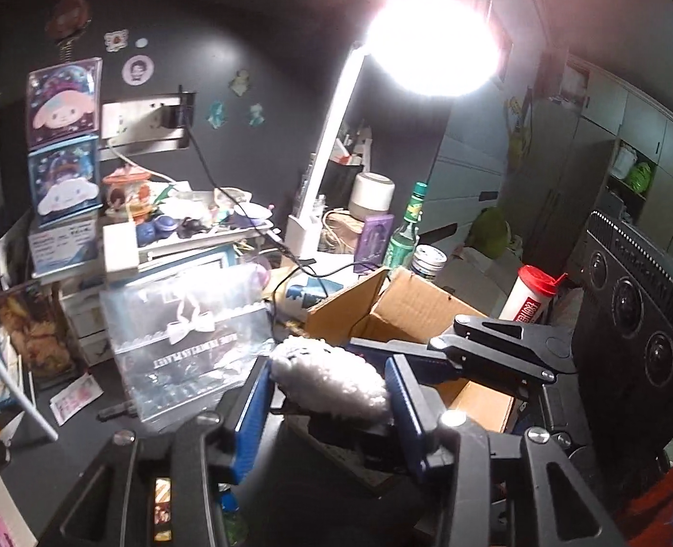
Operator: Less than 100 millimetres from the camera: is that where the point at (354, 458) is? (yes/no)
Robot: no
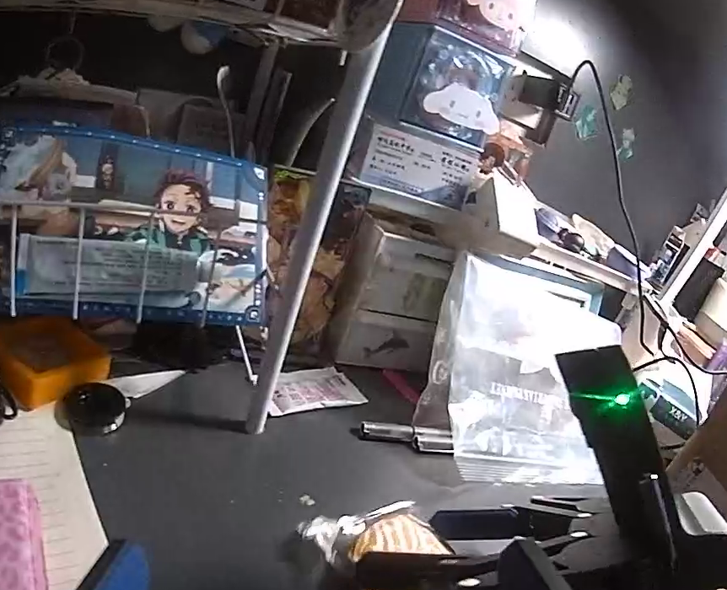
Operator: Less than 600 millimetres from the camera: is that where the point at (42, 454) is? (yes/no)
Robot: yes
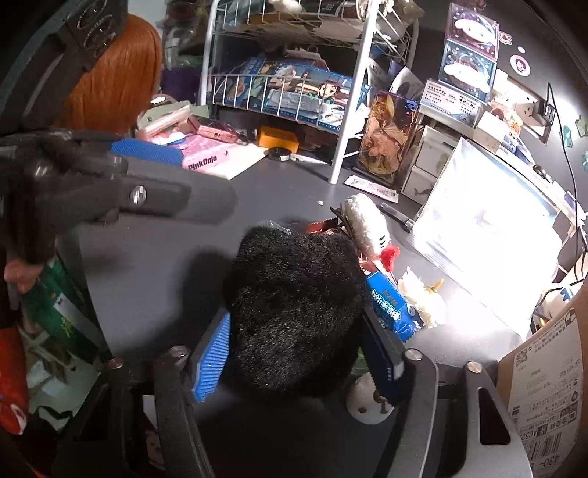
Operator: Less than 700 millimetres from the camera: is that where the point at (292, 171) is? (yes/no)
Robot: yes
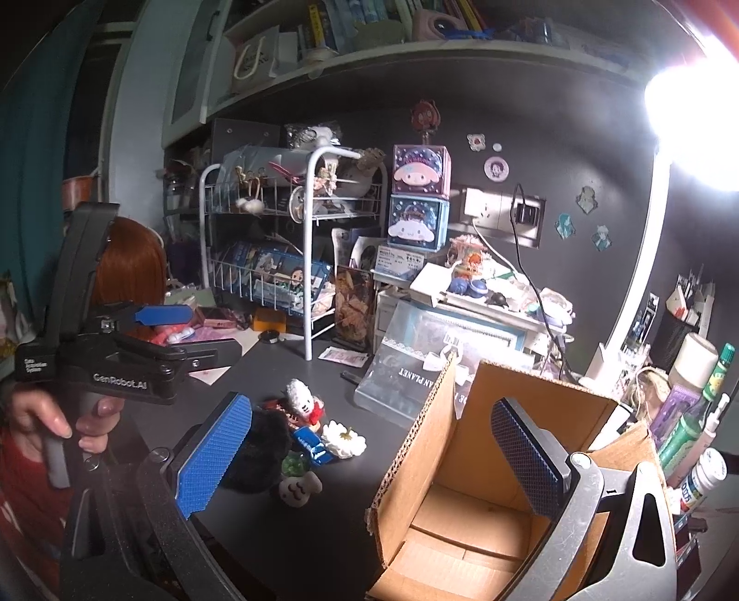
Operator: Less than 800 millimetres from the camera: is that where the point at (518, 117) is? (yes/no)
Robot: yes
